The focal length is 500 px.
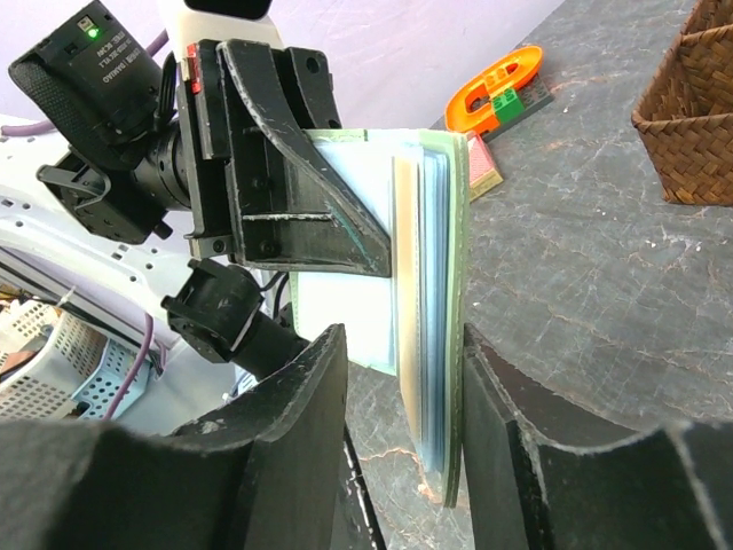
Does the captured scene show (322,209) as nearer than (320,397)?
No

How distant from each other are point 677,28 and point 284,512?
0.603m

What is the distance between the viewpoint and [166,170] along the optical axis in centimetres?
28.0

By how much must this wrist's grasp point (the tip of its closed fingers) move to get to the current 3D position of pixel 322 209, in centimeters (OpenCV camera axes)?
(-2.9, -4.5, 5.9)

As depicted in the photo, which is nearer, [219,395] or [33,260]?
[219,395]

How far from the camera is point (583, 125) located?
488mm

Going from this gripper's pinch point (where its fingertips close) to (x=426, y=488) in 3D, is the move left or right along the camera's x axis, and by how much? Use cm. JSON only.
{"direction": "right", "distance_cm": 3.3}

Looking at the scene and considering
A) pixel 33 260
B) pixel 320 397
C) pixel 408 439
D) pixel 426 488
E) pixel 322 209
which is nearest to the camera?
pixel 320 397

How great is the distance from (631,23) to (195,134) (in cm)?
54.6

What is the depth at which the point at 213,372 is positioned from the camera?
0.705 meters

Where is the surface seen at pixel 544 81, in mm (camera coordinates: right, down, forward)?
(220, -238, 594)

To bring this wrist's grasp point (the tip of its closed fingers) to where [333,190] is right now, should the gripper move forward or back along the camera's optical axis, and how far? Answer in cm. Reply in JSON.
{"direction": "forward", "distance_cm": 4.7}

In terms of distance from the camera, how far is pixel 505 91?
58.1cm

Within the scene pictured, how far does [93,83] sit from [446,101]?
629 millimetres

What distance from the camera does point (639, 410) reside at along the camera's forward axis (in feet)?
0.926

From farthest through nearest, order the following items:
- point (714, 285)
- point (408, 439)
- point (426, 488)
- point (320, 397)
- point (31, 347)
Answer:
point (31, 347)
point (408, 439)
point (426, 488)
point (714, 285)
point (320, 397)

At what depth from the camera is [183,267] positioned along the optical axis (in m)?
0.503

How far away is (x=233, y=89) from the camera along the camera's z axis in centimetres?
22.1

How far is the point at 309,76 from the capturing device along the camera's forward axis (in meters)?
0.233

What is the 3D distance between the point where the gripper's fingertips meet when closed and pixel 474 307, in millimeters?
298

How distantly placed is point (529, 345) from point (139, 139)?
11.56 inches

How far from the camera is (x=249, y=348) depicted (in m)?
0.536

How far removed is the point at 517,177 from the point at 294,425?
48.2 cm

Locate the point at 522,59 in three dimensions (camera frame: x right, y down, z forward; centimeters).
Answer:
(19.8, -27.3, 61.0)

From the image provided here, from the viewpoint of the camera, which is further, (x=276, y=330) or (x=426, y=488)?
(x=276, y=330)

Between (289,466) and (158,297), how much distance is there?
0.453 meters

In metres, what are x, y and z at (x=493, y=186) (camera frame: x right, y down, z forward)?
(0.137, -0.096, 0.526)
